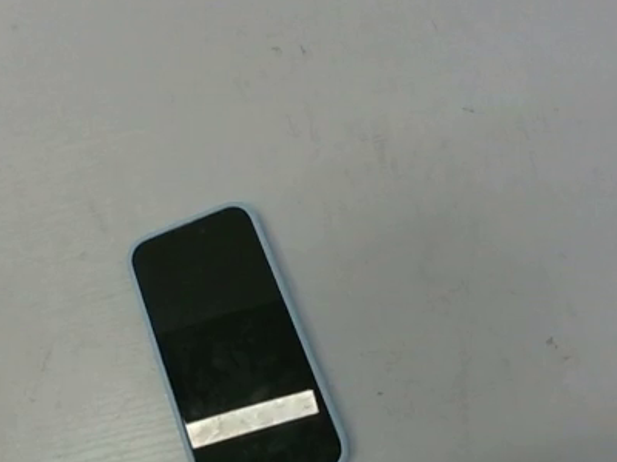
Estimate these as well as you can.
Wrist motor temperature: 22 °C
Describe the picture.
A phone in a light blue case lies on a scuffed grey surface.

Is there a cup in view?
No, there is no cup in view.

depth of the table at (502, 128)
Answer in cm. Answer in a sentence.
The table at (502, 128) sits 30.1 cm from the camera.

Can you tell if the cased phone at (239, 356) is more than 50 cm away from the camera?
no

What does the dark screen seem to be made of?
It seems to be made of glass.

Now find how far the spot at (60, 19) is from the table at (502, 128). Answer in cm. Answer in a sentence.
The real-world distance between the table at (502, 128) and the spot at (60, 19) is approximately 23.5 cm.

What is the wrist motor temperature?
The wrist motor temperature is 22 °C.

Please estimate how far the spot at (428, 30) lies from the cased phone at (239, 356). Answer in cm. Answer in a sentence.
From the spot at (428, 30) to the cased phone at (239, 356) it is 18.5 cm.

